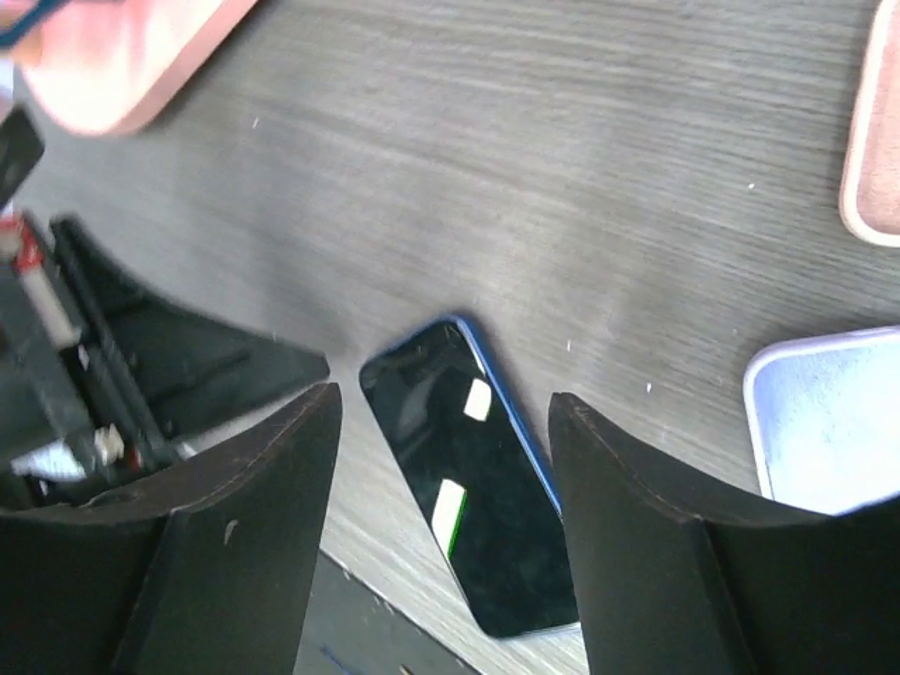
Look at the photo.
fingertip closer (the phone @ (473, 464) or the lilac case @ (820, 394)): phone
